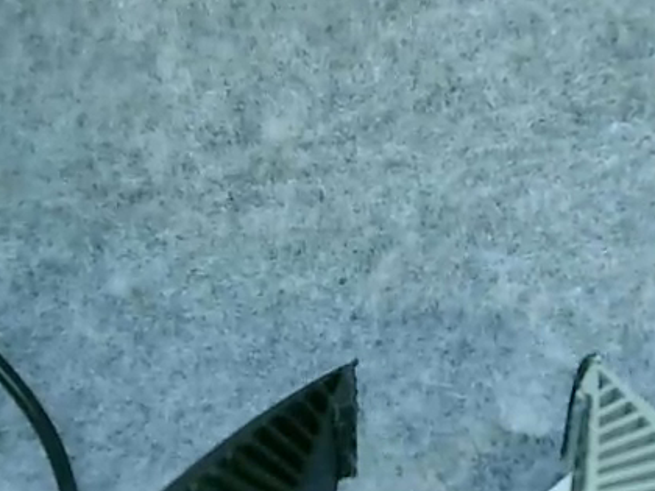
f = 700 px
(1) If I'm looking through this camera, how far away is pixel (x=362, y=170)? Use millimetres.
Solution: The camera is separated from pixel (x=362, y=170) by 150 mm.
(2) How far does the camera sit from pixel (x=141, y=429)? Use millimetres.
Solution: The camera sees pixel (x=141, y=429) at a depth of 157 mm.
(3) Out of pixel (x=635, y=381) and pixel (x=88, y=261), which one is the farther away?
Solution: In terms of distance to the camera, between pixel (x=635, y=381) and pixel (x=88, y=261) the larger belongs to pixel (x=88, y=261).
(4) Give the 3D distance separating pixel (x=362, y=170) and pixel (x=201, y=113). Use millimetres.
Solution: A straight line from pixel (x=362, y=170) to pixel (x=201, y=113) would be 38 mm long.
(5) What distance separates pixel (x=635, y=381) from pixel (x=329, y=287)? Use millimetres.
Solution: In the real scene, pixel (x=635, y=381) and pixel (x=329, y=287) are separated by 65 mm, point to point.
(6) How far is pixel (x=201, y=113) from me, looking through this camera? Use millimetres.
Solution: The camera sees pixel (x=201, y=113) at a depth of 159 mm.
(7) Say the depth of pixel (x=16, y=128). Use millimetres.
Solution: In camera coordinates, pixel (x=16, y=128) has a depth of 169 mm.
(8) what is distance of pixel (x=329, y=287) to the camera
Use millimetres.
Solution: Along the camera's viewing axis, pixel (x=329, y=287) is 150 mm out.
